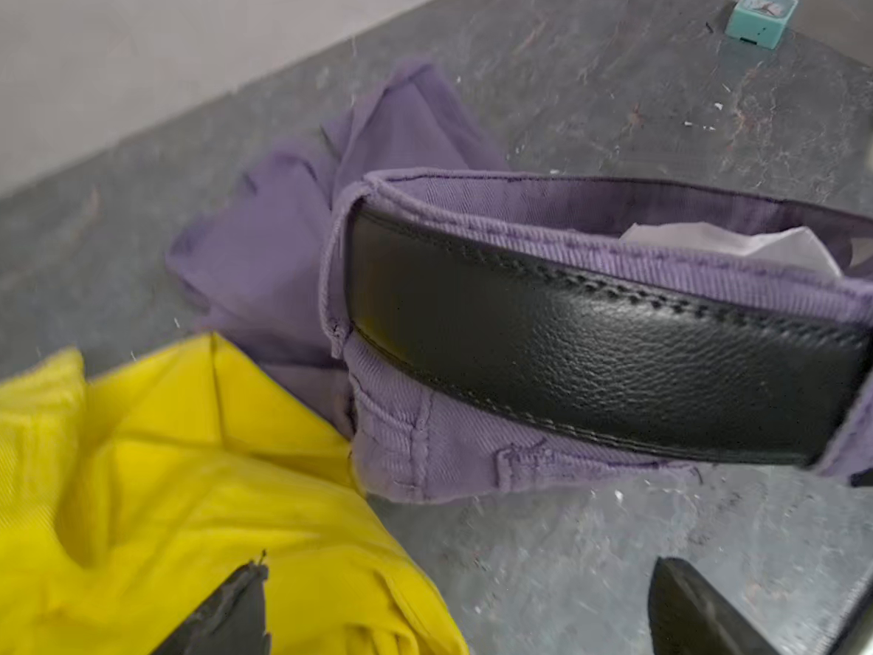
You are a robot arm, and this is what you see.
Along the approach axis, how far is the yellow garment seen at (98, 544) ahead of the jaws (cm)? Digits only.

12.3

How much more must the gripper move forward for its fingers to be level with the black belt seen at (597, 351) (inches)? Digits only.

1.1

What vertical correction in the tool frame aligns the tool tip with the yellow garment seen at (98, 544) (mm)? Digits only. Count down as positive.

136

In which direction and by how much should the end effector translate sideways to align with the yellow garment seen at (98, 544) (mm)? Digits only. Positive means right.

-195

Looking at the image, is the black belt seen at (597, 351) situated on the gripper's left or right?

right

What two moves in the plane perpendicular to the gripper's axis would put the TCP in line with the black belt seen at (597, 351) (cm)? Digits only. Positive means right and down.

(2.9, -3.4)

